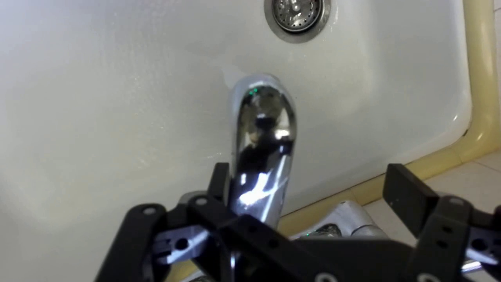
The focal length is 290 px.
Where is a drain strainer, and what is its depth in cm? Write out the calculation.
Pixel: (296, 13)
Edges: (273, 16), (318, 16)
Apparent size = 318 - 273 = 45 px
True size ≈ 7.6 cm
Depth = focal length · true size / apparent size = 290 · 7.6 / 45 = 49.0 cm
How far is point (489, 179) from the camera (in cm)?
34.7
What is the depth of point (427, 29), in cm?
40.4
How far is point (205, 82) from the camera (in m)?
0.48
